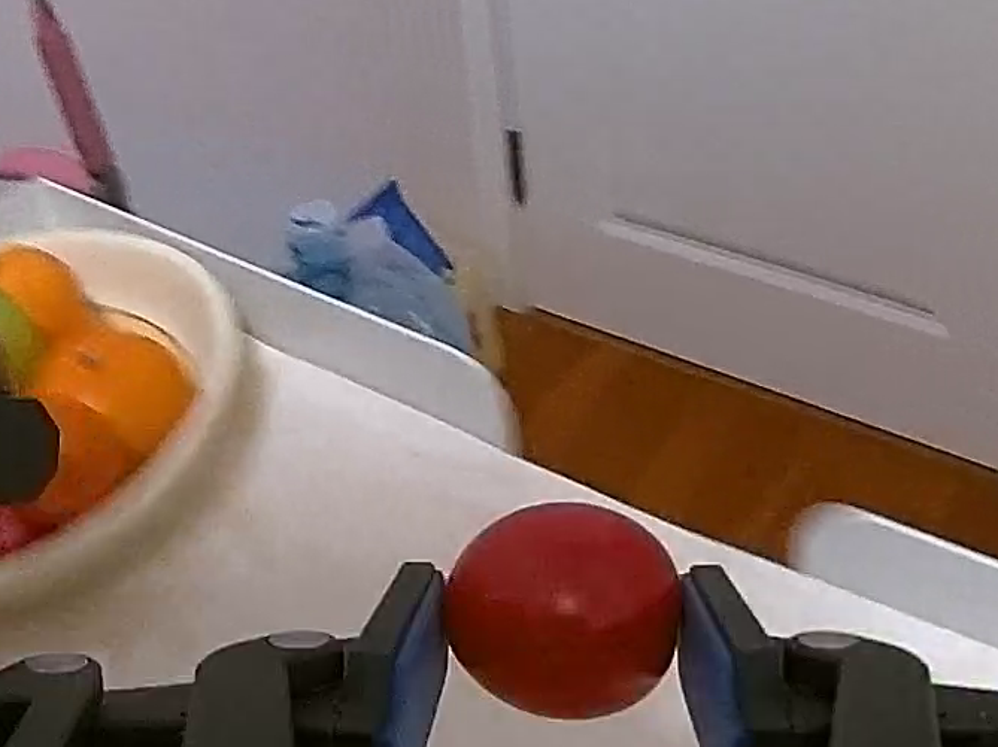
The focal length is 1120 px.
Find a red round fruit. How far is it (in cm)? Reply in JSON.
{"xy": [558, 598], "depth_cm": 12.8}
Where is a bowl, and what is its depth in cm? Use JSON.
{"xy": [152, 282], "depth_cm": 42.6}
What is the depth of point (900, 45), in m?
1.13
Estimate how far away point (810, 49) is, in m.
1.20
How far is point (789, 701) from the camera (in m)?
0.10
